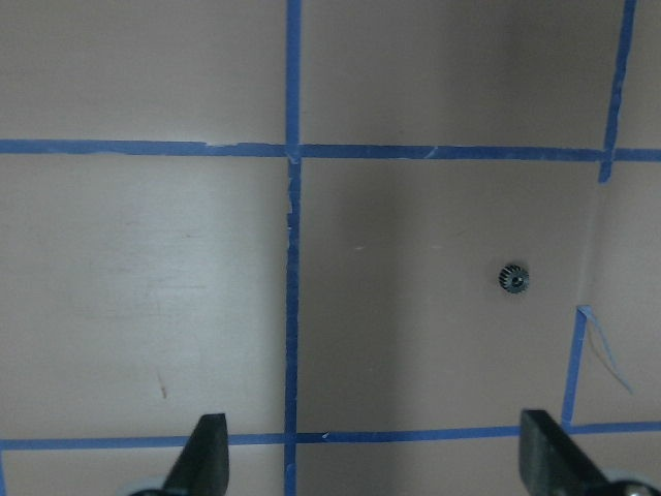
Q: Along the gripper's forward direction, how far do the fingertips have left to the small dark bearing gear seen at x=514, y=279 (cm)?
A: 23.0 centimetres
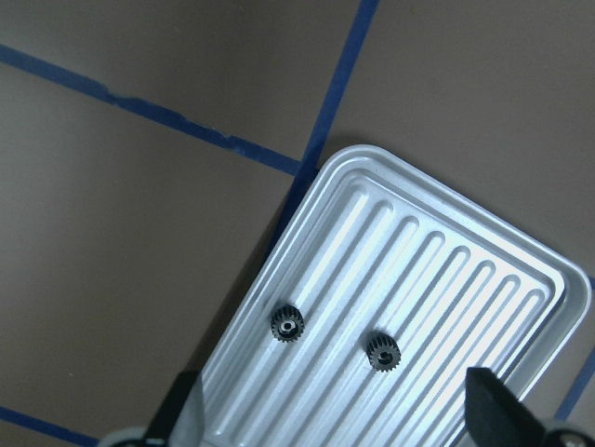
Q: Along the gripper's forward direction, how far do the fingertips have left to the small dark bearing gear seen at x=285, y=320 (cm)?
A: 11.4 centimetres
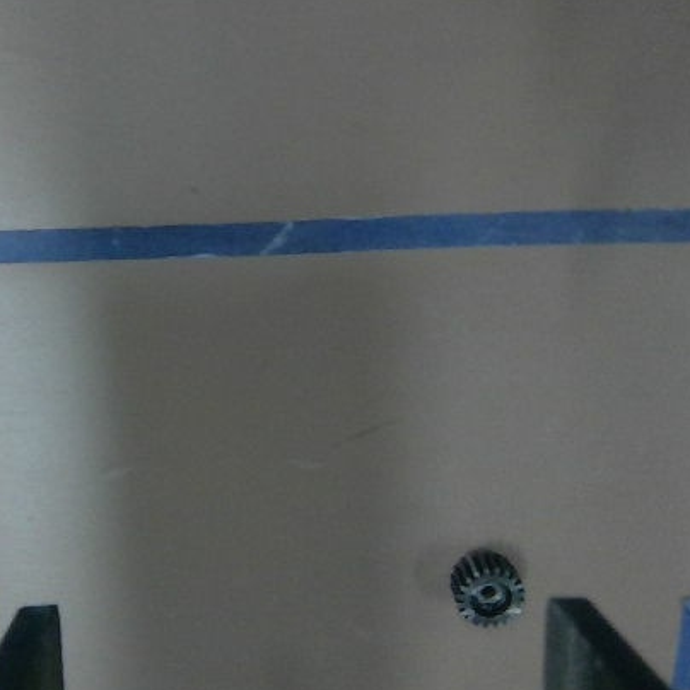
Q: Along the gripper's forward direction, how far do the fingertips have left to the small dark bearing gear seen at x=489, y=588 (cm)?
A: 9.6 centimetres
